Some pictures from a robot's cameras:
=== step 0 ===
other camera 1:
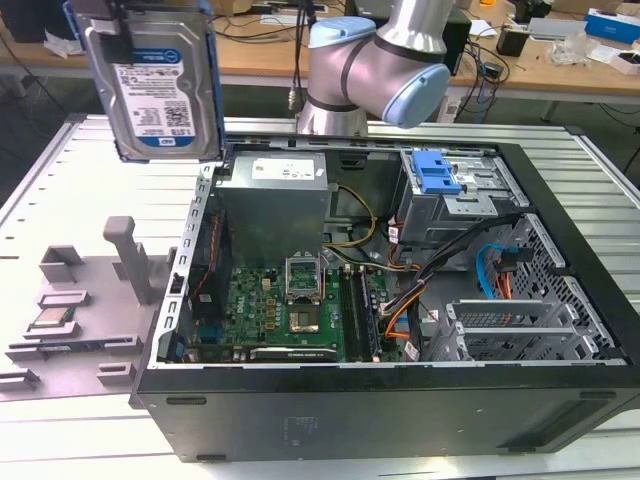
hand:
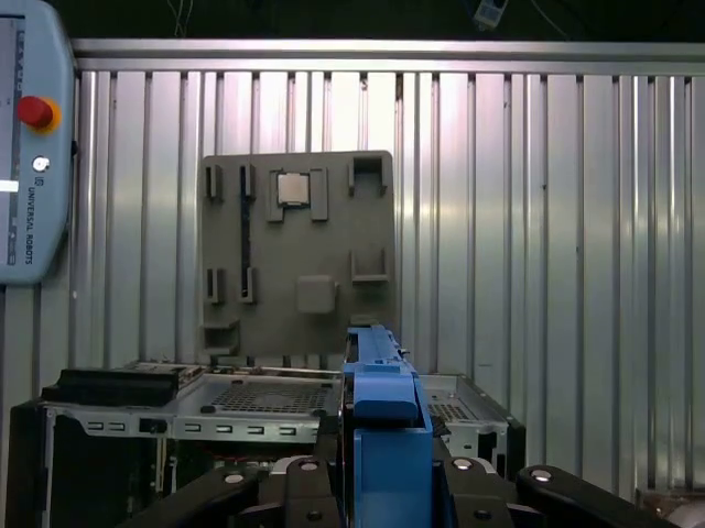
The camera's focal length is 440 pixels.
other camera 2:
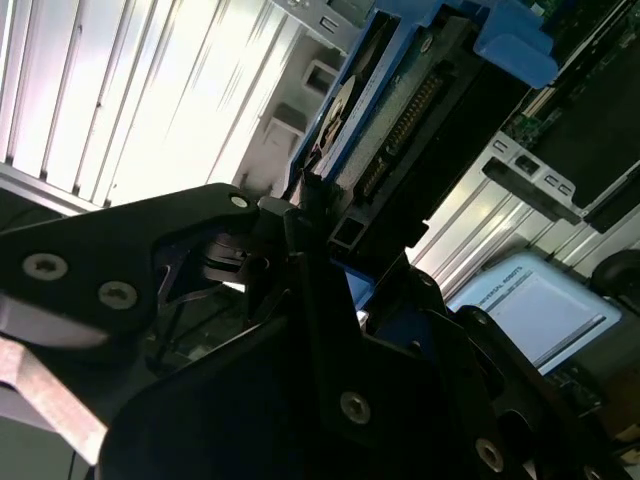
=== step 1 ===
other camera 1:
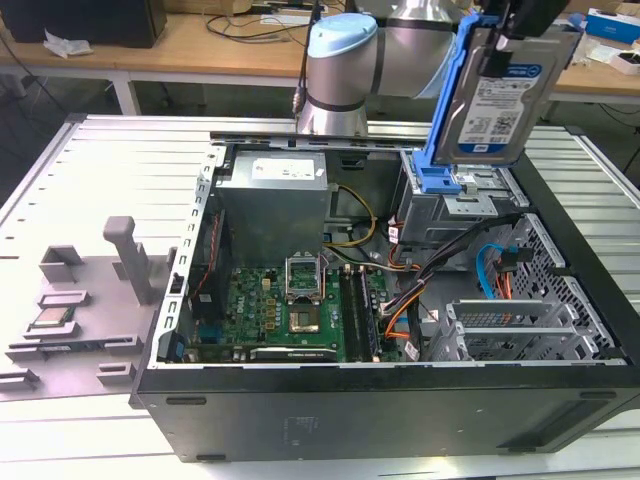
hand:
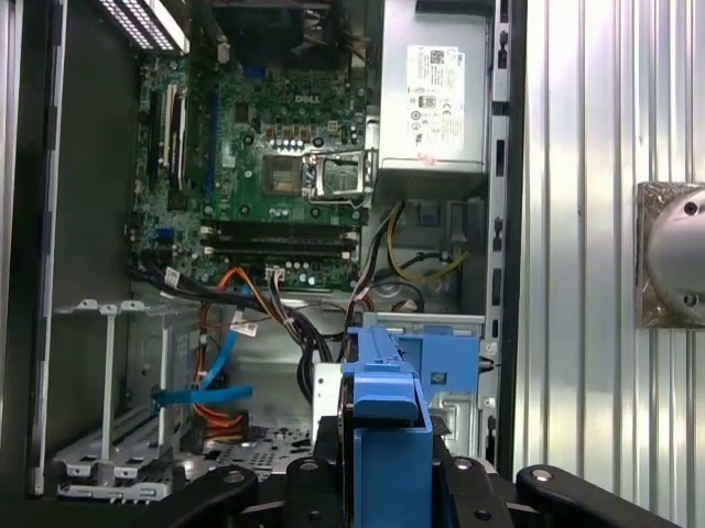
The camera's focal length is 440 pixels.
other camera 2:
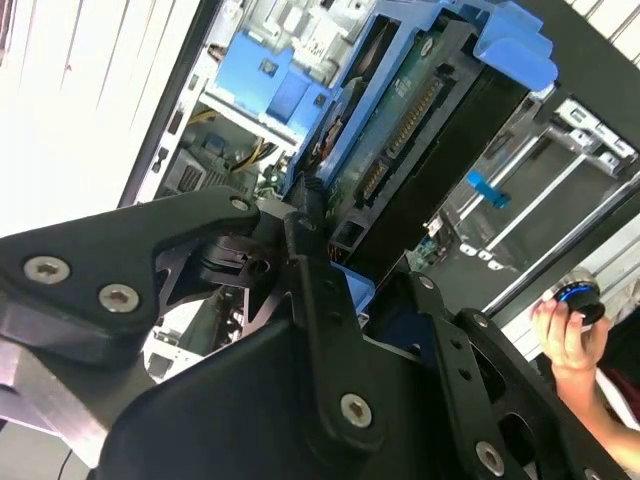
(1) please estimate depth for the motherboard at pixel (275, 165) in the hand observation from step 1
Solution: The distance between the lens and the motherboard at pixel (275, 165) in the hand observation from step 1 is 460 millimetres.
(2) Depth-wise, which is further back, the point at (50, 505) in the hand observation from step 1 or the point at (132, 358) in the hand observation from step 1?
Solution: Of the pair the point at (50, 505) in the hand observation from step 1 and the point at (132, 358) in the hand observation from step 1, the one farther out is the point at (132, 358) in the hand observation from step 1.
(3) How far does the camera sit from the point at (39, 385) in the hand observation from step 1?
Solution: The point at (39, 385) in the hand observation from step 1 appears at a camera distance of 307 millimetres.
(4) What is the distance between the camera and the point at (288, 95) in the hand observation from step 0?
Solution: Measured from the camera, the point at (288, 95) in the hand observation from step 0 is 486 millimetres away.
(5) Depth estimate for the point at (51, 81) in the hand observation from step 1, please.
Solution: In camera coordinates, the point at (51, 81) in the hand observation from step 1 has a depth of 311 millimetres.
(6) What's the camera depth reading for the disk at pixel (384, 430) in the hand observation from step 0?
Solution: The camera is separated from the disk at pixel (384, 430) in the hand observation from step 0 by 123 millimetres.
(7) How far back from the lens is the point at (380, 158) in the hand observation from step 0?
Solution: The point at (380, 158) in the hand observation from step 0 lies at roughly 441 millimetres from the camera.
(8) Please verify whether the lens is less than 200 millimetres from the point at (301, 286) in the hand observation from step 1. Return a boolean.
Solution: False
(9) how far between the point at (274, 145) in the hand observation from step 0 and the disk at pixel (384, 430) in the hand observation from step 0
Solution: The straight-line distance between the point at (274, 145) in the hand observation from step 0 and the disk at pixel (384, 430) in the hand observation from step 0 is 414 millimetres.
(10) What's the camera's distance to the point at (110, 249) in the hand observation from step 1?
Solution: The point at (110, 249) in the hand observation from step 1 is at a depth of 411 millimetres.
